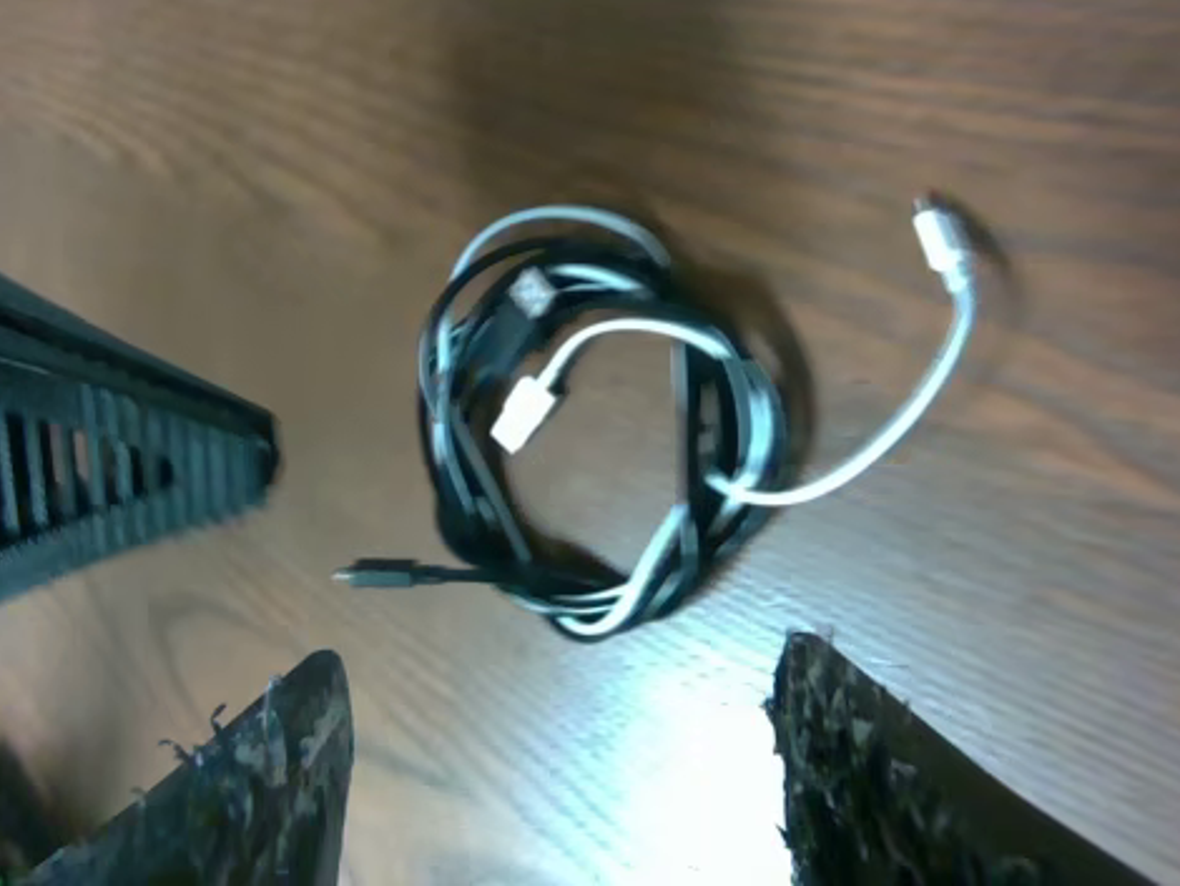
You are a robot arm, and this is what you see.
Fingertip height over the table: 0.158 m
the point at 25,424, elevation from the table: 0.173 m
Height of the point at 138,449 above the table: 0.157 m
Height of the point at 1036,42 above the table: 0.000 m
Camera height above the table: 0.238 m
